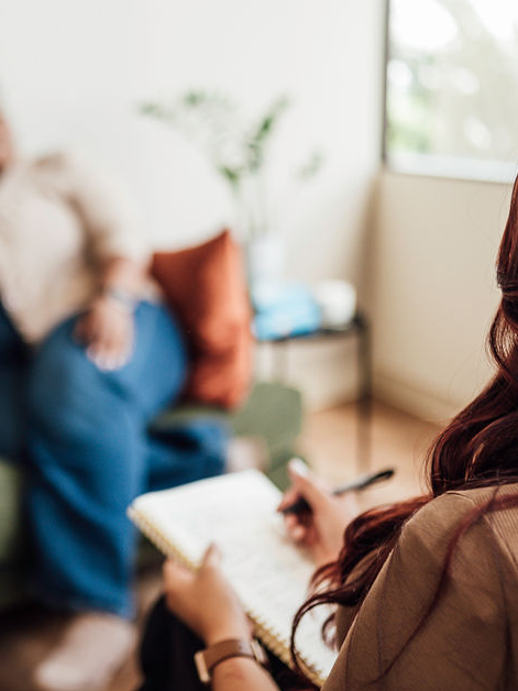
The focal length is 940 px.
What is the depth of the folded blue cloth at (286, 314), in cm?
260.0
